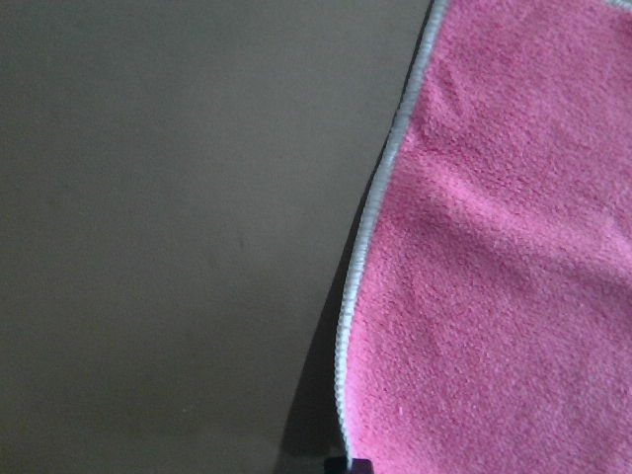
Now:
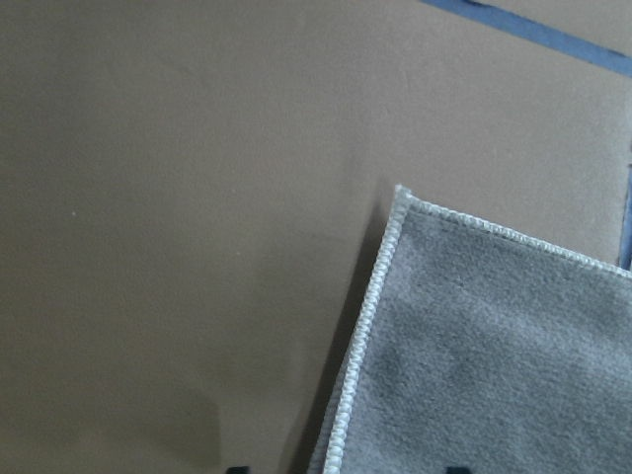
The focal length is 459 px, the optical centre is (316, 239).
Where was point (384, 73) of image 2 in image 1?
out of view
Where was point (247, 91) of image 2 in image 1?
out of view
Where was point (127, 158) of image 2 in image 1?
out of view
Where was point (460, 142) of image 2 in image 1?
out of view
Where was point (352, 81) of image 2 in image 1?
out of view
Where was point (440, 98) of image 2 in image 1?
out of view
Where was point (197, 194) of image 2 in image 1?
out of view
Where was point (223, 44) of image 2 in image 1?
out of view
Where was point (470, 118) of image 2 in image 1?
out of view
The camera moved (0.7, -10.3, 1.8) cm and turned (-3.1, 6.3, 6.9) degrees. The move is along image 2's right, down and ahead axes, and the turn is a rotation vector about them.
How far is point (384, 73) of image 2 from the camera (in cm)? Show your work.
In image 1: out of view, so can't triangulate
Estimated depth ≈ 19.3 cm
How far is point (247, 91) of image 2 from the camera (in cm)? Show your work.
In image 1: out of view, so can't triangulate
Estimated depth ≈ 18.0 cm
